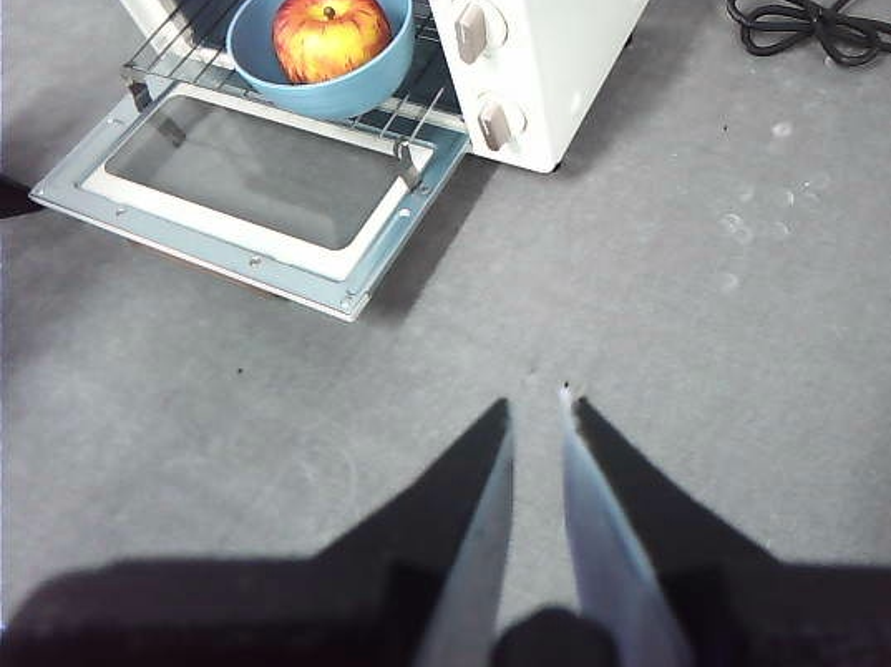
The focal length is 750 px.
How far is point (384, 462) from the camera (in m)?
0.46
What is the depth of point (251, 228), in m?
0.52
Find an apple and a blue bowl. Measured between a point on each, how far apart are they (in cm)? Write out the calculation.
Apple: at (329, 25), depth ≈ 44.9 cm
Blue bowl: at (355, 92), depth ≈ 45.4 cm
Difference in the image plane ≈ 4.1 cm
Depth difference = 45.4 − 44.9 = 0.5 cm
Total distance = √(difference in the image plane² + depth difference²) = √(4.1² + 0.5²) = 4.1 cm
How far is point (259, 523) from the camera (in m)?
0.44
